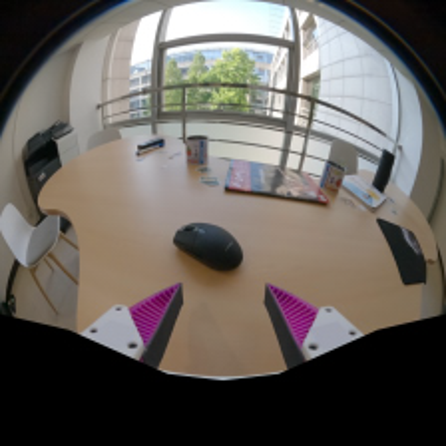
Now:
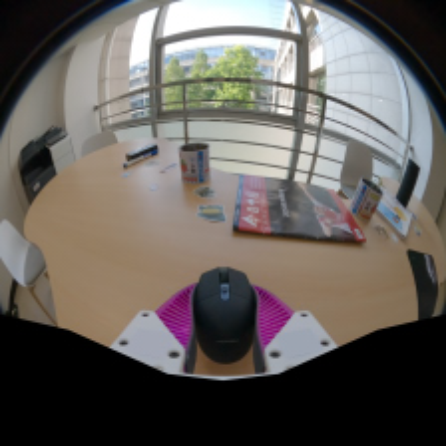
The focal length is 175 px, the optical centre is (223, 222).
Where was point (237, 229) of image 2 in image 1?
[228, 189]
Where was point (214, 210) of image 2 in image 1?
[211, 179]
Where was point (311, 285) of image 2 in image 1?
[280, 222]
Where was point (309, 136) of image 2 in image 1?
[298, 137]
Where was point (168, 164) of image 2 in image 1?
[174, 152]
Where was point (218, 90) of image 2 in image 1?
[214, 93]
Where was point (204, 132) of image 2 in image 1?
[200, 132]
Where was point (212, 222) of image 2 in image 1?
[210, 185]
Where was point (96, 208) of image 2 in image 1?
[117, 180]
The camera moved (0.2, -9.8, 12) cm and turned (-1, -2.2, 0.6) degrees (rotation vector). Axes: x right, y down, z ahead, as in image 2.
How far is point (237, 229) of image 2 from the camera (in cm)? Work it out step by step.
Same point in image 1: (228, 189)
Lens distortion: small
Without the rotation = (228, 189) rotated by (1, 2.2, -0.6) degrees = (234, 186)
Shift in y = 186 − 229 = -43 px
Pixels from centre = 186 − 222 = -36 px
Depth = (focal length × move down − pixels from centre × move ahead) ÷ shift = (175 × (-9.8) − (-36) × 12) ÷ (-43) = (-1715 − (-432)) ÷ (-43) = -1283 ÷ (-43) = 29.8 cm
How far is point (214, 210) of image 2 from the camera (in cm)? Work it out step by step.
Same point in image 1: (211, 179)
Lens distortion: small
Without the rotation = (211, 179) rotated by (1, 2.2, -0.6) degrees = (217, 176)
Shift in y = 176 − 210 = -34 px
Pixels from centre = 176 − 222 = -46 px
Depth = (focal length × move down − pixels from centre × move ahead) ÷ shift = (175 × (-9.8) − (-46) × 12) ÷ (-34) = (-1715 − (-552)) ÷ (-34) = -1163 ÷ (-34) = 34.2 cm
